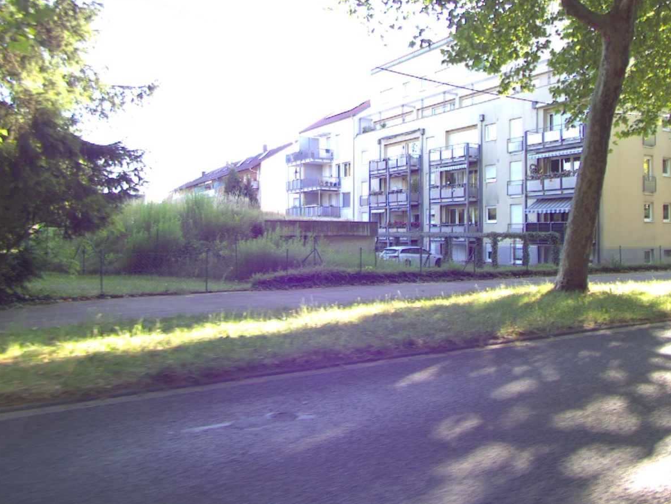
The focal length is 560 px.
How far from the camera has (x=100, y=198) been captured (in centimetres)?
1343

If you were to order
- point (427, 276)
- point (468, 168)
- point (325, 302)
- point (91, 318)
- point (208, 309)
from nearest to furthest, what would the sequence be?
point (91, 318), point (208, 309), point (325, 302), point (427, 276), point (468, 168)

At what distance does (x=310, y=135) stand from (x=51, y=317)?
168 ft

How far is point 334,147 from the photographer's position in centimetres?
5574

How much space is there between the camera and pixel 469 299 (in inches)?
419

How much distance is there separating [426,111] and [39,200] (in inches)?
1420

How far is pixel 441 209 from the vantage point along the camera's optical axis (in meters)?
43.0

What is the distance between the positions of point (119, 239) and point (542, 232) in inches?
816

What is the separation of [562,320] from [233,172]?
59.7 m

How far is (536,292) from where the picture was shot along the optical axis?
1134 centimetres

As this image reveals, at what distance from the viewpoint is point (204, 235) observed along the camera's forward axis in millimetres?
20257

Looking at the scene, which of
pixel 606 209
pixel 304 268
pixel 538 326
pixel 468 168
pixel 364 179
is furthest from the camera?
pixel 364 179

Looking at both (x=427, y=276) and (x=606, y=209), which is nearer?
(x=427, y=276)

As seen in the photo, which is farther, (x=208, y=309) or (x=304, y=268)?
(x=304, y=268)

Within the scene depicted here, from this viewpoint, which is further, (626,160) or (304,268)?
(626,160)

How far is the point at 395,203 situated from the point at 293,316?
123 feet

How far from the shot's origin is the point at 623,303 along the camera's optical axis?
33.7 feet

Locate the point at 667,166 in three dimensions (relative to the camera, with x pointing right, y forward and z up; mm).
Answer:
(20857, 36273, 5222)

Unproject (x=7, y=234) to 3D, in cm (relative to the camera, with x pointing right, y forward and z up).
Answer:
(-747, 1218, 38)

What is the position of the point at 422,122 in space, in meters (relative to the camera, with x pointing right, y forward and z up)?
(6.87, 44.43, 9.93)

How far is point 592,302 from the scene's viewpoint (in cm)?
1027

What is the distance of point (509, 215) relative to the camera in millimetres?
37746

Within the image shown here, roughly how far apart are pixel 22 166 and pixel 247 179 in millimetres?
56714
